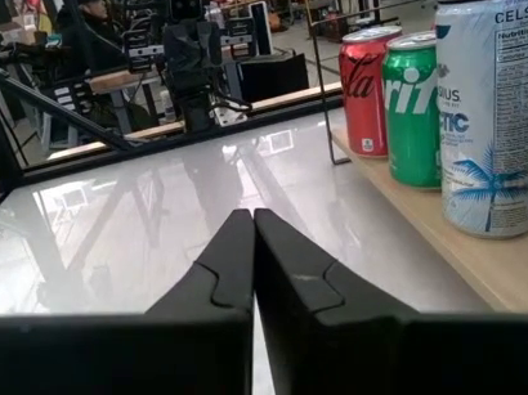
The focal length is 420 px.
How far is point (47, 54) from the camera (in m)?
2.303
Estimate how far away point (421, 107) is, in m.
0.315
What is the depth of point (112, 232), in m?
0.516
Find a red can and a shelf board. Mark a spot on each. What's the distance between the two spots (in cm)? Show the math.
Red can: pixel (362, 53), depth ≈ 38.7 cm
Shelf board: pixel (502, 265), depth ≈ 25.0 cm
Gap across the image ≈ 16.8 cm
Depth gap = 38.7 − 25.0 = 13.7 cm
Distance = √(gap across the image² + depth gap²) = √(16.8² + 13.7²) = 21.7 cm
